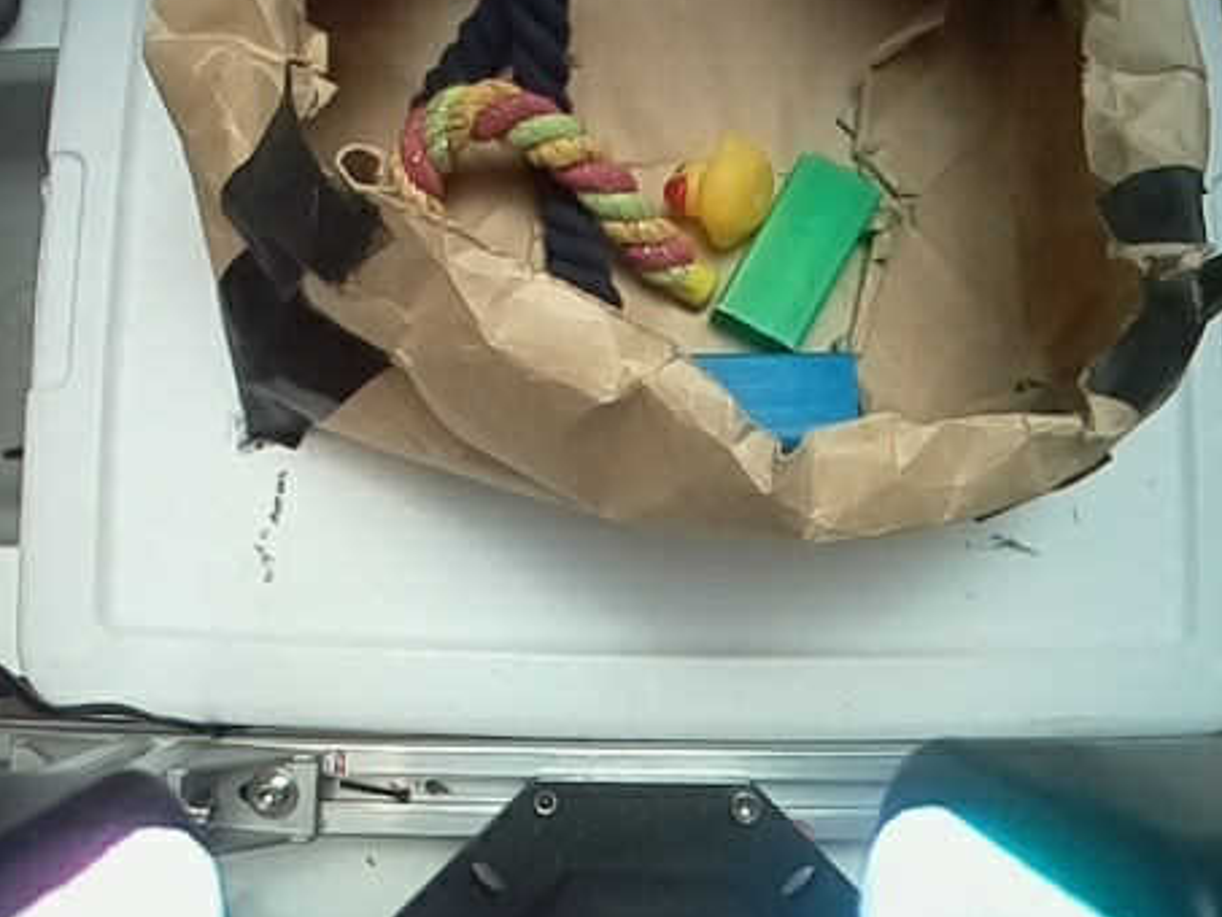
Grasp planning: width of the duck? (Unit: millimetres) Format: JSON
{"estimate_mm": 29}

Tell me how far into the scene the green block sits, measured from the camera. (Unit: millimetres) Format: JSON
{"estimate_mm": 277}

Find the depth of the duck. (Unit: millimetres) Format: JSON
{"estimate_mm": 273}

